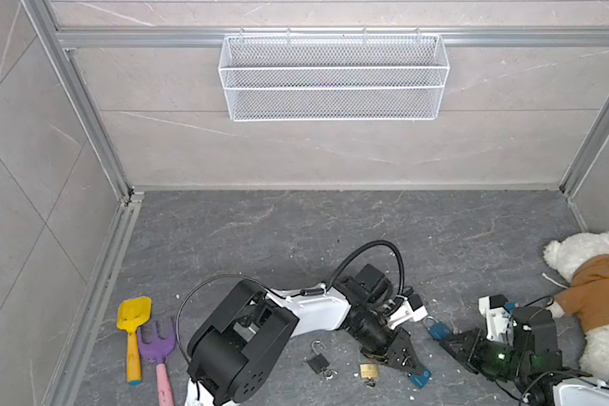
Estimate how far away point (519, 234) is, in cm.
114.5
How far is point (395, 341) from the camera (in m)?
0.83
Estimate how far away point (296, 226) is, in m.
1.16
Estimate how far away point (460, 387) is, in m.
0.90
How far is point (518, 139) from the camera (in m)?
1.16
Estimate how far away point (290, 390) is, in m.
0.89
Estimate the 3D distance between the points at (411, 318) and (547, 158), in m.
0.63
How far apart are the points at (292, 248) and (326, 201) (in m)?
0.17
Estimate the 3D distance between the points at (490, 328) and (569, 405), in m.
0.21
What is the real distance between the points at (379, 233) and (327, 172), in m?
0.22
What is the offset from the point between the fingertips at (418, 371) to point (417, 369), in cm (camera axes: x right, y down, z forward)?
-0.5, -0.6, -1.1
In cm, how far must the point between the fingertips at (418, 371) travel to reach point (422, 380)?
1.7
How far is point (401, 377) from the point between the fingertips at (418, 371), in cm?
4.2
